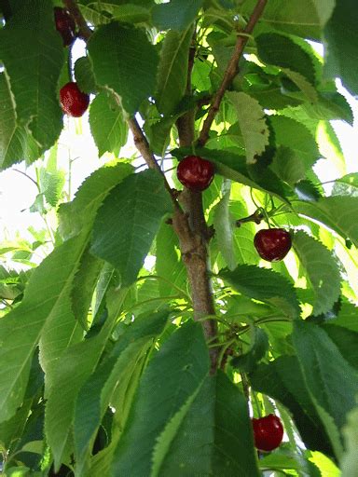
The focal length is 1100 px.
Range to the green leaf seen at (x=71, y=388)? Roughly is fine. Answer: It's 0.63 metres away.
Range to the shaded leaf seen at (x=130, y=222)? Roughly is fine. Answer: It's 0.60 metres away.
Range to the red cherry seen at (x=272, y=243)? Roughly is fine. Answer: It's 0.69 metres away.
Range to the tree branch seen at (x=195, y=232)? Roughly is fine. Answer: It's 0.67 metres away.
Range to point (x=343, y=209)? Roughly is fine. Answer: It's 0.66 metres away.
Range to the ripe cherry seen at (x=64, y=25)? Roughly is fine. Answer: It's 0.68 metres away.
